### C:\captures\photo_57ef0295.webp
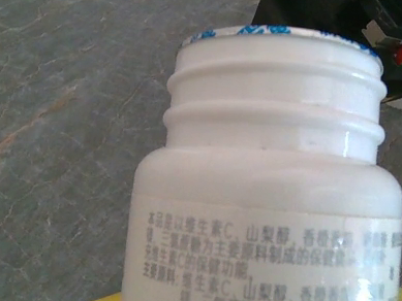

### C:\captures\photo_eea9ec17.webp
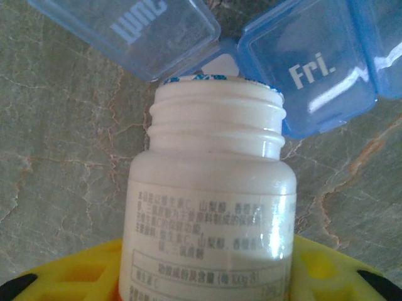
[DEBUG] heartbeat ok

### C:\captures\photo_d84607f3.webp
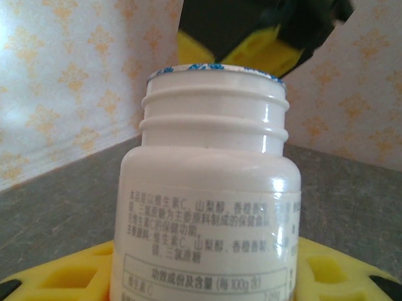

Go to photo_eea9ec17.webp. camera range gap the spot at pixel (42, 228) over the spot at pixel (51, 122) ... 0.056 m
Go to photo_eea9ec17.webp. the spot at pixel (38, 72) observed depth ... 0.105 m
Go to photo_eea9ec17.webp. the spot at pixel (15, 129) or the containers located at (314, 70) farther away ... The spot at pixel (15, 129)
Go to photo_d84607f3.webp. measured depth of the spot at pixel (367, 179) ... 0.482 m
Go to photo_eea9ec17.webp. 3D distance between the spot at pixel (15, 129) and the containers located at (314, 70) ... 0.139 m
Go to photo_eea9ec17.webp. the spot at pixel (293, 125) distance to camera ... 0.079 m
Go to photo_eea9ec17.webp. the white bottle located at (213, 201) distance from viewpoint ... 0.056 m
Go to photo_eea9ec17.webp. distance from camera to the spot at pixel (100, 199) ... 0.149 m
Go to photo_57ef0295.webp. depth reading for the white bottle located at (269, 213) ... 0.054 m
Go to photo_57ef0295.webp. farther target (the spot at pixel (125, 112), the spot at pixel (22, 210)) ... The spot at pixel (125, 112)
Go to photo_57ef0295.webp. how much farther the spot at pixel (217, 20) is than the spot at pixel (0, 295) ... 0.160 m
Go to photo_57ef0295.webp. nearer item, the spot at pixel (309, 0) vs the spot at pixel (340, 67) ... The spot at pixel (340, 67)
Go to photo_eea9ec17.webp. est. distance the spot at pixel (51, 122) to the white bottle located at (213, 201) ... 0.102 m
